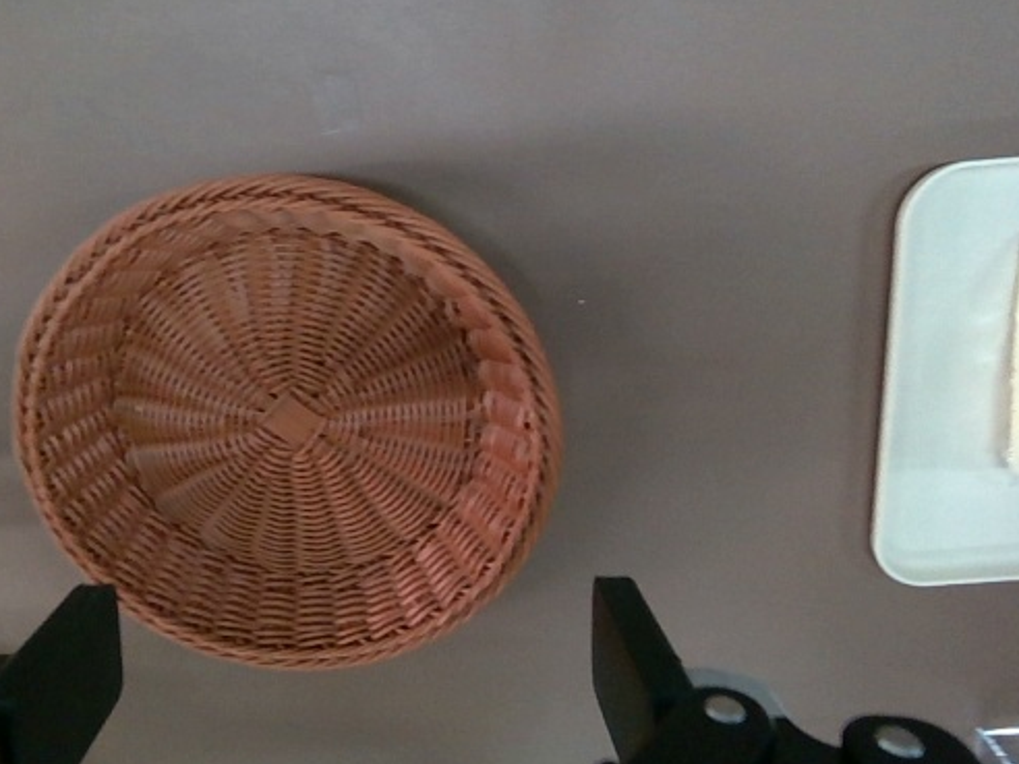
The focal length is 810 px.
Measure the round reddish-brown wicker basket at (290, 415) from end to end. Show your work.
Real span ≈ 28.3 cm
Endpoints: (17, 422), (560, 422)
Span in pixels = 560 - 17 = 543 px
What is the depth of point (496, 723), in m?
0.552
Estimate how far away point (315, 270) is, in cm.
44.2
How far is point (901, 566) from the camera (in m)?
0.503
